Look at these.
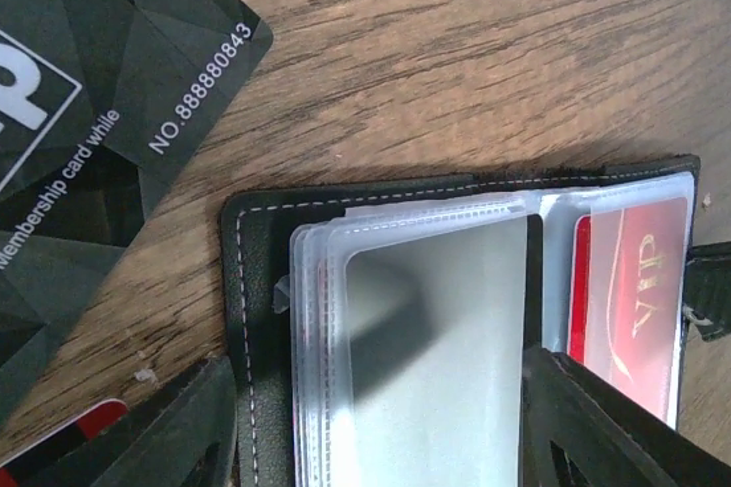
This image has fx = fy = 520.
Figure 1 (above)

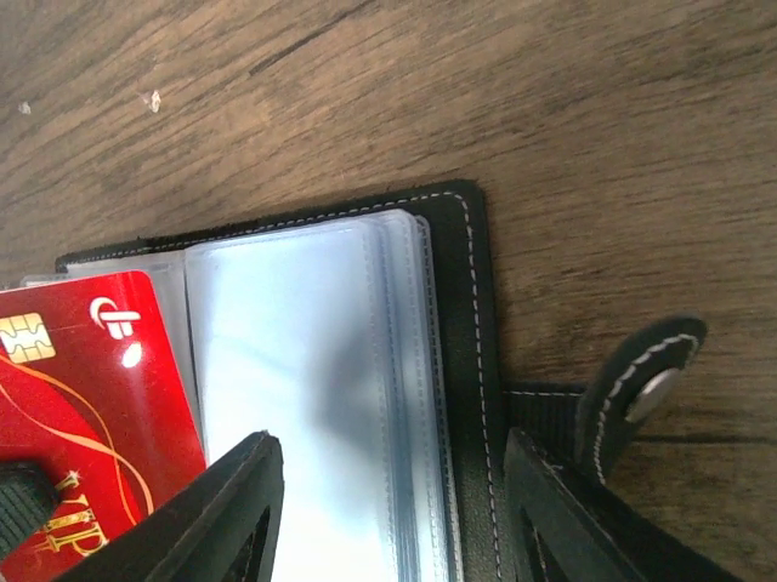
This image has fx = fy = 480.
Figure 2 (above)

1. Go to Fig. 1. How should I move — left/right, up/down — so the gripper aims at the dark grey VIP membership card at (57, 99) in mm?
Shift 50 millimeters left and 52 millimeters up.
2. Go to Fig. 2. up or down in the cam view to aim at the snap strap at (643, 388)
Camera frame says up.
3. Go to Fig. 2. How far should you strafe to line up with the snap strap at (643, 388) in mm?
44 millimeters right, more or less.
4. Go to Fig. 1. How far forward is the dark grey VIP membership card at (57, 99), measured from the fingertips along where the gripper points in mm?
Estimated 6 millimeters.
